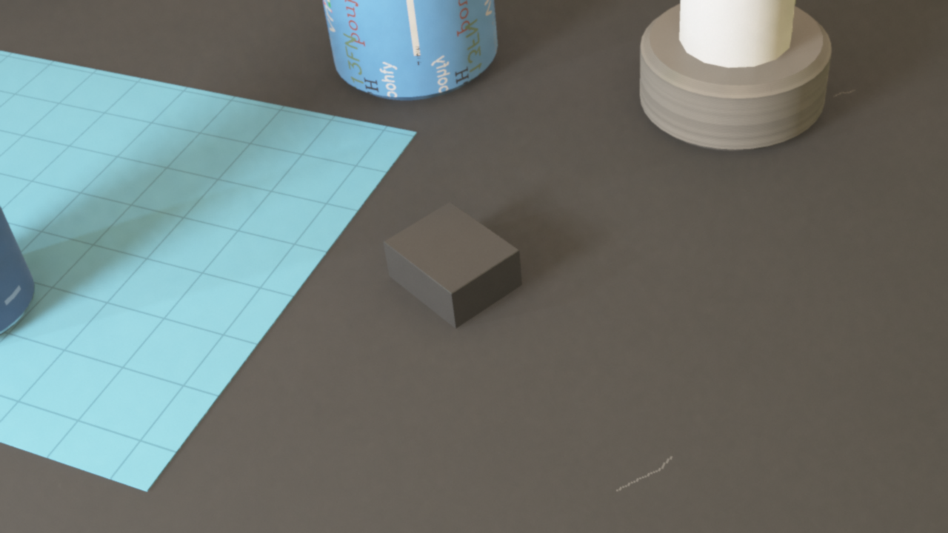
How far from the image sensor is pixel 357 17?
56.0 centimetres

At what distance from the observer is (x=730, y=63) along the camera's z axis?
0.527m

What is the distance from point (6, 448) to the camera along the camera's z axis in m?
0.448

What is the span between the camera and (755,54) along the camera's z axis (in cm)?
52.3

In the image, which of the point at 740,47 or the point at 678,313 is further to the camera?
the point at 740,47

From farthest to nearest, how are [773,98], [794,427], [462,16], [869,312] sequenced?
[462,16]
[773,98]
[869,312]
[794,427]

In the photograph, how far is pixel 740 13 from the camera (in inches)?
20.09

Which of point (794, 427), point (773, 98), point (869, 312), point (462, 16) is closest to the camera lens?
point (794, 427)

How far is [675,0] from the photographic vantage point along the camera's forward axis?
2.098 ft

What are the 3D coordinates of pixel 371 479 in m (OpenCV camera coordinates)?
(-0.036, 0.074, 0.423)

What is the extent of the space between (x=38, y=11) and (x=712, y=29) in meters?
0.389

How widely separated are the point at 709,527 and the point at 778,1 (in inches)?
9.14

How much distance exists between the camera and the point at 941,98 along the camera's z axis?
557 millimetres

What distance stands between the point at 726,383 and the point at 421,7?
226 mm

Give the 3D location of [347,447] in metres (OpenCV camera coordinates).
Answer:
(-0.045, 0.065, 0.434)

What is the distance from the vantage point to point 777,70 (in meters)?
0.524

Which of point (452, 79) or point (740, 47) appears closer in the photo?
point (740, 47)

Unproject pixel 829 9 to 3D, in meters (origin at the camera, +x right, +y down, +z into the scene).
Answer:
(0.181, -0.131, 0.620)

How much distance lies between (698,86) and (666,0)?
0.133 meters

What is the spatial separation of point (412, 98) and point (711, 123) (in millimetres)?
146

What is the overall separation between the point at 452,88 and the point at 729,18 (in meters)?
0.140

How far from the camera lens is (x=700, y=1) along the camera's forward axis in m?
0.516
